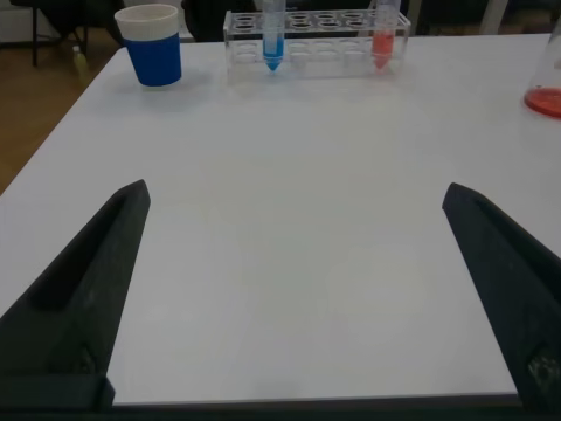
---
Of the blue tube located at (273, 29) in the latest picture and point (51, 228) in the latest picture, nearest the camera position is point (51, 228) in the latest picture.
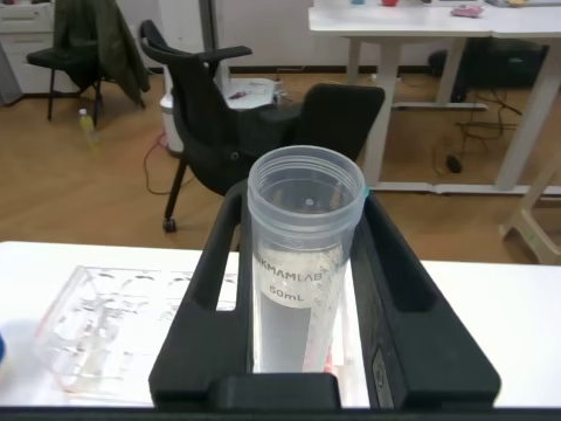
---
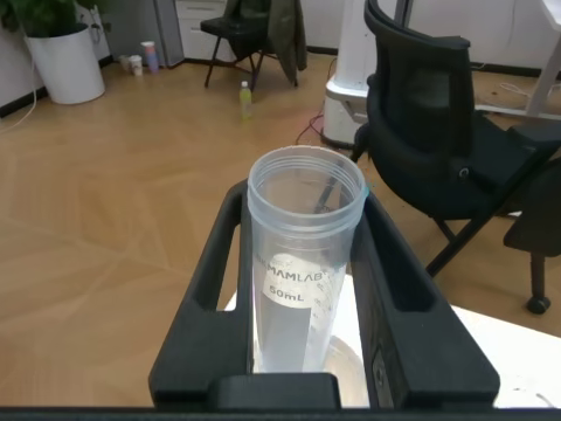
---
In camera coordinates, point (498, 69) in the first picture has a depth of 544 mm.
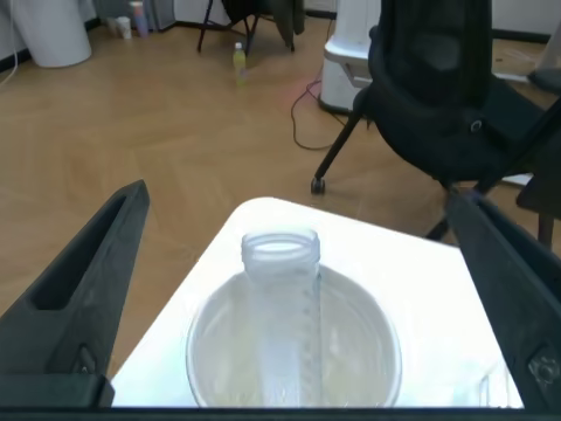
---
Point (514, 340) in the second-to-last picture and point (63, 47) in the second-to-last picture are 2567 mm apart.
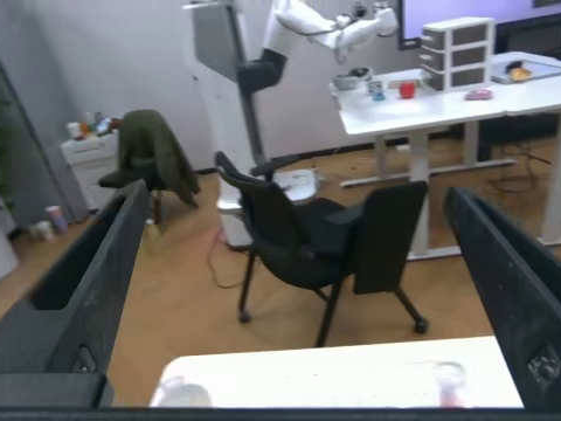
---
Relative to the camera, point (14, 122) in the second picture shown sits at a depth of 2393 mm.
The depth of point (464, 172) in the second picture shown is 1878 mm.
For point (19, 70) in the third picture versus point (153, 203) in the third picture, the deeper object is point (19, 70) in the third picture.
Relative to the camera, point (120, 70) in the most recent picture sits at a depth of 3085 mm.
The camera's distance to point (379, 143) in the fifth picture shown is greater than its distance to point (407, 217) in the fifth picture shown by 1509 mm.
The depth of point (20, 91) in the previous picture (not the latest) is 1994 mm.
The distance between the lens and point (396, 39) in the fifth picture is 2866 mm.
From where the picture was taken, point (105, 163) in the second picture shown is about 1964 mm away.
